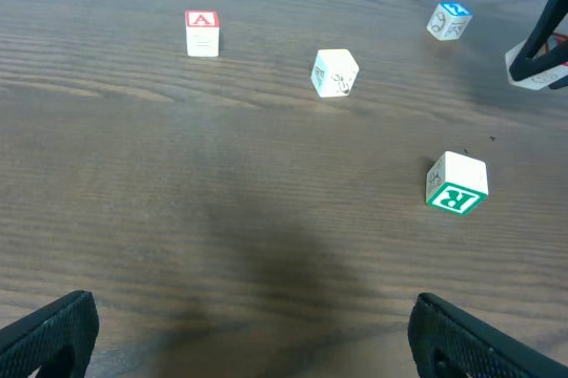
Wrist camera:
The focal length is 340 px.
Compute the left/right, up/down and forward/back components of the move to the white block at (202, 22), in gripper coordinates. left: 4.4 centimetres, up: 7.3 centimetres and forward: 27.7 centimetres
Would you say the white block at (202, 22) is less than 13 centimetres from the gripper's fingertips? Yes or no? no
